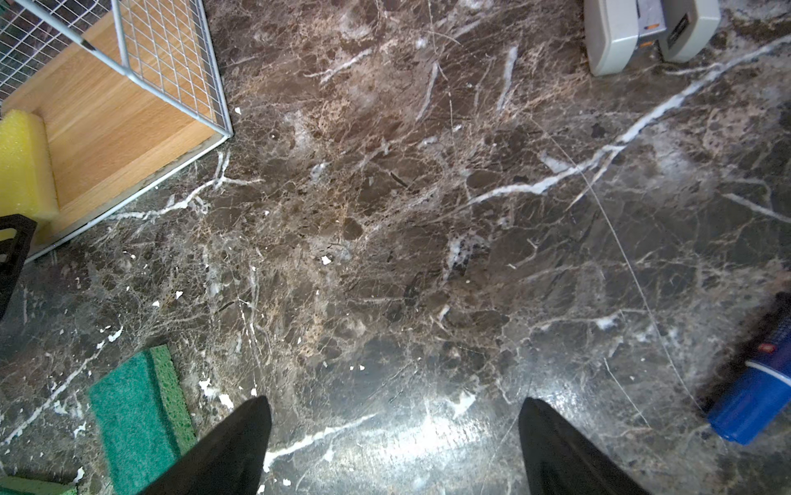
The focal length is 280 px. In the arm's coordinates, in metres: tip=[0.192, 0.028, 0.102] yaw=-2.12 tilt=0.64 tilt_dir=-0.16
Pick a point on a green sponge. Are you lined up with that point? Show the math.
Green sponge: at (138, 406)
Where the gripper would land if lowered straight down: (432, 352)
Error right in the picture ≈ -0.241 m
Error up in the picture ≈ -0.051 m
Picture right, in the arm's axes = (cos(yaw), sin(yaw)) = (cos(-2.12), sin(-2.12)) = (-0.522, -0.853)
Picture up, in the arm's axes = (-sin(yaw), cos(yaw)) = (0.853, -0.522)
Move = error right × picture right + error up × picture up = -0.241 × (-0.522, -0.853) + (-0.051) × (0.853, -0.522) = (0.082, 0.232) m
Goal = tip + move = (0.192, 0.028) + (0.082, 0.232) = (0.274, 0.260) m
Length of the move = √(0.082² + 0.232²) = 0.246 m
Lined up (within 0.02 m)? 0.246 ≥ 0.02, so no
